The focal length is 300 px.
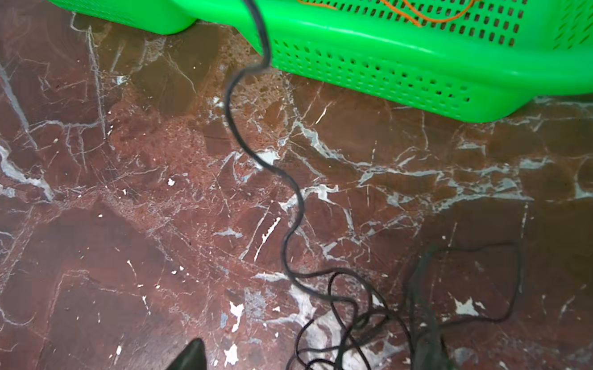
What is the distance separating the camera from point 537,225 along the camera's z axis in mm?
169

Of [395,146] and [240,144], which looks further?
[240,144]

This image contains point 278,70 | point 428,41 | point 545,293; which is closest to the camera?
point 428,41

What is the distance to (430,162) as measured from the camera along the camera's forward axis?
19.5 centimetres

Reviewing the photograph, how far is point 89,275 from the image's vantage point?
23.6 cm

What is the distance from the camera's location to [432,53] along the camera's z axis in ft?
0.36

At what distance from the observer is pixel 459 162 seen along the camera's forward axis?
19.0 cm

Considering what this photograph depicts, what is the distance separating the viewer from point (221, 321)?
0.20m

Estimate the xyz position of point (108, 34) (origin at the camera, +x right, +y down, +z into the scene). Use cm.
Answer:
(-19.3, -14.5, 31.6)

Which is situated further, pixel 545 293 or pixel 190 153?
pixel 190 153

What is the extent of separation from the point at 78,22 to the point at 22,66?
2.97 inches

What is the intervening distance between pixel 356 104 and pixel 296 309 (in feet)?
0.46

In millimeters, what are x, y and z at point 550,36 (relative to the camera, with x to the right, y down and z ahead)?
(163, -89, 186)

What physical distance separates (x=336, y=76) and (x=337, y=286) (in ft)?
0.42

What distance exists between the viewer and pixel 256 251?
0.682 ft

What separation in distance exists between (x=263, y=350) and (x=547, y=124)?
0.725 feet

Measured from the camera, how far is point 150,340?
20.8cm

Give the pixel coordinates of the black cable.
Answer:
(300, 207)
